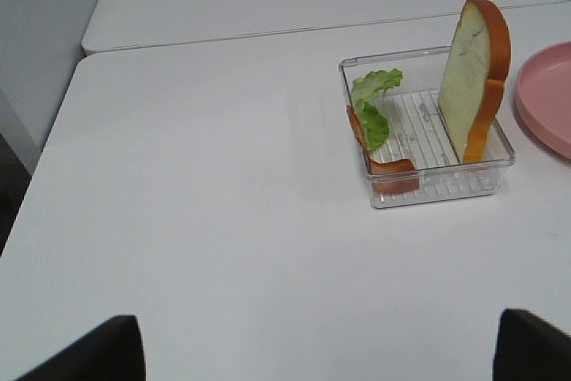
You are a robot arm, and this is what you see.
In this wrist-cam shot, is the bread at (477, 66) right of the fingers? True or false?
true
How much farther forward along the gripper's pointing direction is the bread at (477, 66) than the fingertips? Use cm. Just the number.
35.8
